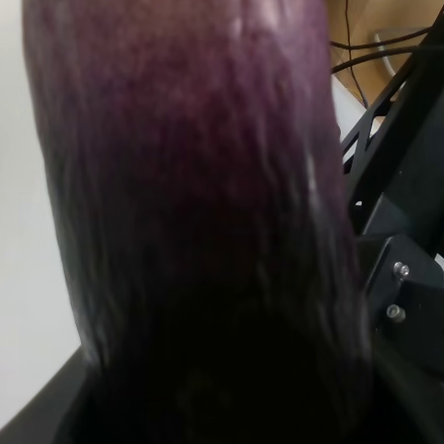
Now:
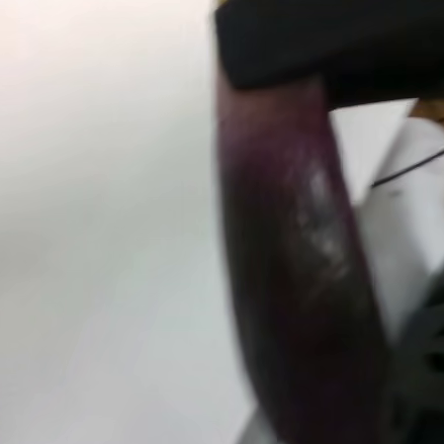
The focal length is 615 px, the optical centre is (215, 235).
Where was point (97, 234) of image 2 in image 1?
out of view
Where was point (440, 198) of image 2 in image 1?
hidden
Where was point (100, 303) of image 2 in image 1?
out of view
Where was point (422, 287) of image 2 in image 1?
hidden
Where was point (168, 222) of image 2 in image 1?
out of view
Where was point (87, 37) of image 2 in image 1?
out of view
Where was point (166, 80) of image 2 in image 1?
out of view
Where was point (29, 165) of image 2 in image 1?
out of view
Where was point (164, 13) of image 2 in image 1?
out of view
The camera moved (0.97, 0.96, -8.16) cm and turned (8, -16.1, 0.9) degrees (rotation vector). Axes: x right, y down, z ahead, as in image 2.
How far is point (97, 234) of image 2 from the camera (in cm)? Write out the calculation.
Same point in image 1: out of view, so can't triangulate
Depth by eye: about 36.1 cm
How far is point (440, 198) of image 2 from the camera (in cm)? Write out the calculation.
Same point in image 1: hidden, so can't triangulate
Depth by eye: about 58.3 cm
